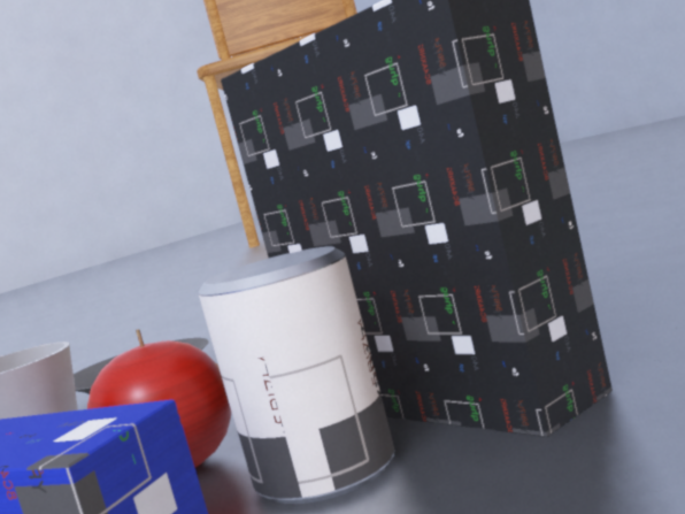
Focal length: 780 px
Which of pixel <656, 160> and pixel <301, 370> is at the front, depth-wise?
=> Pixel <301, 370>.
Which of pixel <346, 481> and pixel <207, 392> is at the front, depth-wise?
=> Pixel <346, 481>.
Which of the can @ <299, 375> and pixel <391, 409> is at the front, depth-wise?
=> The can @ <299, 375>.
